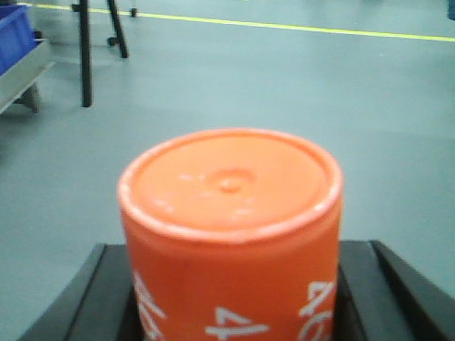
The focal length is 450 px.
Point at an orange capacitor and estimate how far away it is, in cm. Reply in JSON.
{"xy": [230, 211], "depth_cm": 8.2}
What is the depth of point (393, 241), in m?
1.465
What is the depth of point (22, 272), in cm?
134.8
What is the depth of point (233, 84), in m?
2.324
